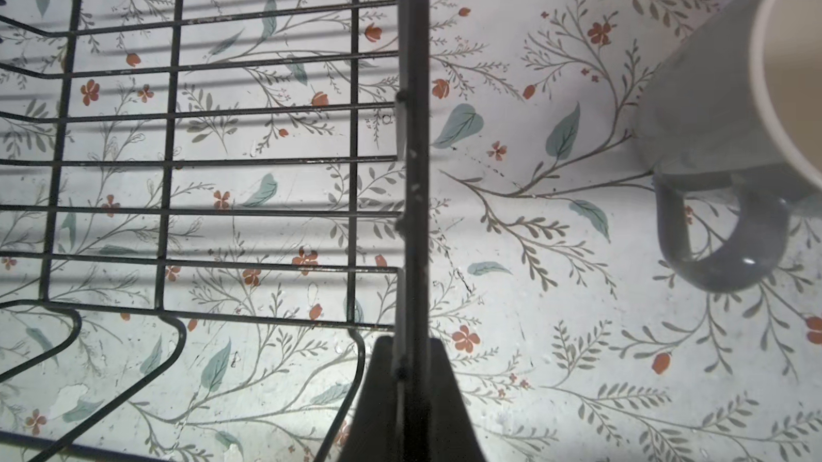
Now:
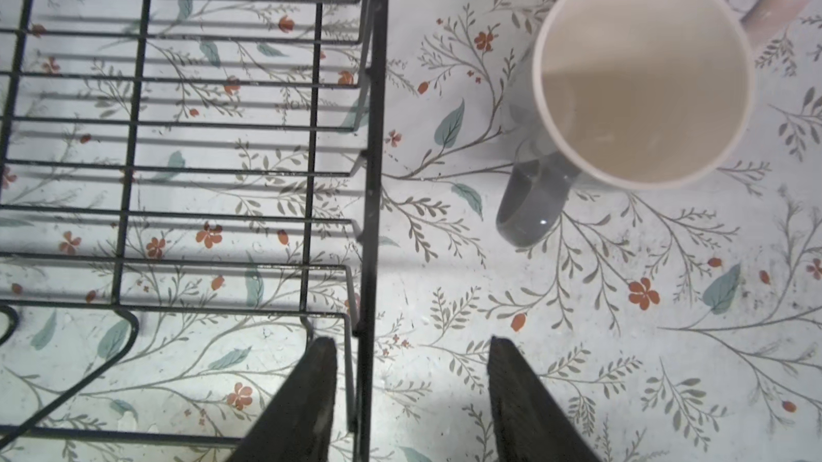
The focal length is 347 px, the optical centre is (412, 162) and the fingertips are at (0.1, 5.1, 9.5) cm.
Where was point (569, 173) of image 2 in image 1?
[788, 195]
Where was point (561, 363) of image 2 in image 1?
[720, 414]
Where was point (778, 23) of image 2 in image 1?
out of view
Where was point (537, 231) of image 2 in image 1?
[741, 273]
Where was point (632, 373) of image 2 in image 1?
[818, 432]
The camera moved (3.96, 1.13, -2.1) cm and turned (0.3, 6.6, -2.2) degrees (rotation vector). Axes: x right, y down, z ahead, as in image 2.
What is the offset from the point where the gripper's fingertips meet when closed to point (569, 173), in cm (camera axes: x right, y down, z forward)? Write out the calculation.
Same point in image 1: (788, 195)
Lens distortion: small
Corrected for the turn = (788, 195) rotated by (-0.3, -6.6, 2.2) degrees = (709, 205)
Disparity in x = 709 - 569 = 140 px
Pixels from centre = 709 - 412 = 297 px
Depth = (focal length × move right - pixels from centre × move ahead) / disparity = (347 × 3.96 - 297 × (-2.1)) / 140 = (1374.12 - (-623.7)) / 140 = 1997.82 / 140 = 14.3 cm
Right of the camera = (x - centre x) × depth / focal length = (569 - 412) × 14.3 / 347 = 6.5 cm
Down from the camera = (y - centre y) × depth / focal length = (173 - 162) × 14.3 / 347 = 0.5 cm
Offset = (right, down, depth) - fingertips = (6.5, 0.5, 14.3) - (0.1, 5.1, 9.5) = (6.4, -4.6, 4.8) cm
Would the fingertips close on that exact spot? no
